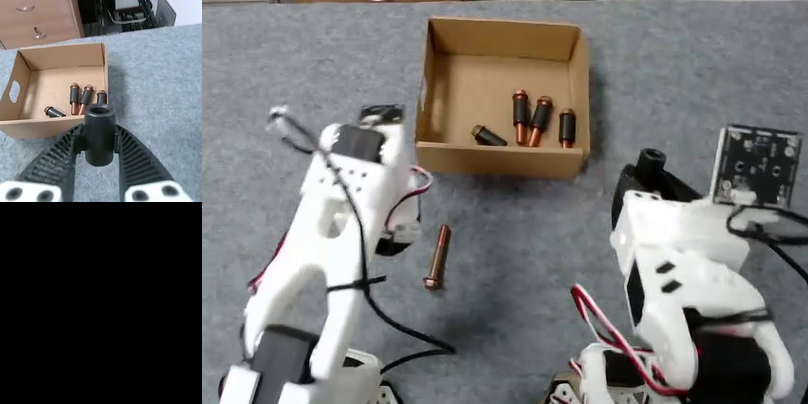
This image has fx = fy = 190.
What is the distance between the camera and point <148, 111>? About 36.6cm.
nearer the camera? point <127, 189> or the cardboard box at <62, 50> Point <127, 189>.
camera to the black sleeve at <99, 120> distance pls About 12.0cm.
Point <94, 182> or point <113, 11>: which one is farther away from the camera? Point <113, 11>.
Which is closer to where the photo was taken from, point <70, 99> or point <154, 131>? Point <154, 131>.
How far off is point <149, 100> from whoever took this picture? About 37.8cm.
